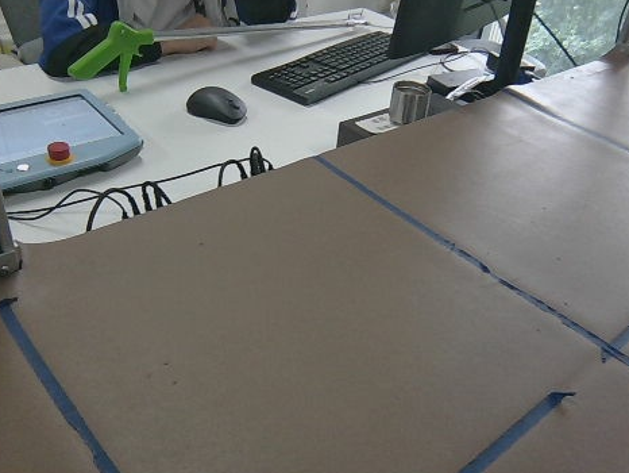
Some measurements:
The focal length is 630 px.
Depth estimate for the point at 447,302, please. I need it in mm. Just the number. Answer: 583
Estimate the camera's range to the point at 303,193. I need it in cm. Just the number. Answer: 71.3
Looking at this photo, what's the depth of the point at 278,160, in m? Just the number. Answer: 0.966
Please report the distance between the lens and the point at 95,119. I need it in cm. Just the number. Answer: 96.1
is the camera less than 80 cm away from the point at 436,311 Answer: yes
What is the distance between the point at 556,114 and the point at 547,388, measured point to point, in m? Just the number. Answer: 0.586
